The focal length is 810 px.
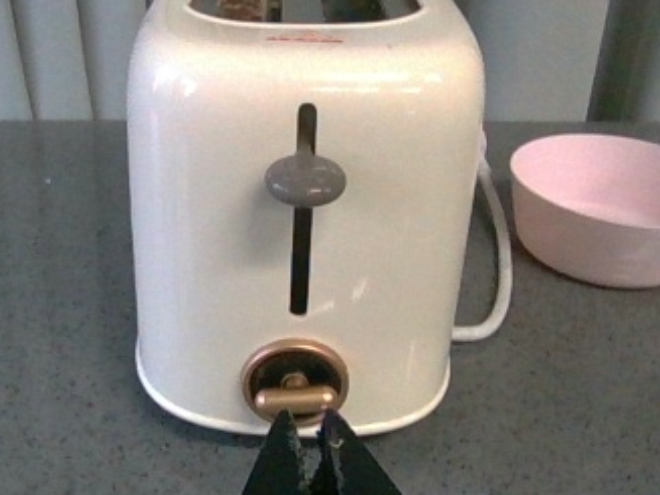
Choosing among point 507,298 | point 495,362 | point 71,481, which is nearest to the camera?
point 71,481

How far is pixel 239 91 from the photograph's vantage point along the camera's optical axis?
9.33 inches

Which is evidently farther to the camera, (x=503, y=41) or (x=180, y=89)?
(x=503, y=41)

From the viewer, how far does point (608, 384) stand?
37.6cm

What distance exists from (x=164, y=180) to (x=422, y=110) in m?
0.082

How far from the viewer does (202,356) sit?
0.913 feet

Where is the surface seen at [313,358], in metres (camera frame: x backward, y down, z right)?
(-0.272, 0.037, -0.006)

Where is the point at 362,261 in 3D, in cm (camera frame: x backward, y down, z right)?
(-26.3, 0.5, 1.0)

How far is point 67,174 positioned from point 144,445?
273mm

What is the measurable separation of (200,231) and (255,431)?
8.3 centimetres

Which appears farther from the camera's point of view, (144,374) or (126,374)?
(126,374)

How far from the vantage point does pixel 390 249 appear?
0.263 metres

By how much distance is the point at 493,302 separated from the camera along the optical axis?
16.73 inches

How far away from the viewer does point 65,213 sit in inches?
19.06

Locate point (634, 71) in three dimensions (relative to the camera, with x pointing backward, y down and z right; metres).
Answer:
(-0.674, -0.139, 0.239)

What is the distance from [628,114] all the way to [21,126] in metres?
0.493

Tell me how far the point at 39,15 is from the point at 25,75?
2.16 inches

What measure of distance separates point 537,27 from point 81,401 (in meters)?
0.449

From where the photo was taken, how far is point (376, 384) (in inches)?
11.34

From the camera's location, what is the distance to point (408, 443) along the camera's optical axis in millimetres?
330

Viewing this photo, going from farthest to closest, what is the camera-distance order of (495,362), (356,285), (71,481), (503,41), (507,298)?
(503,41), (507,298), (495,362), (71,481), (356,285)

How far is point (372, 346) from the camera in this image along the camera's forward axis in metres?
0.280

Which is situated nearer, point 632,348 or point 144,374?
point 144,374
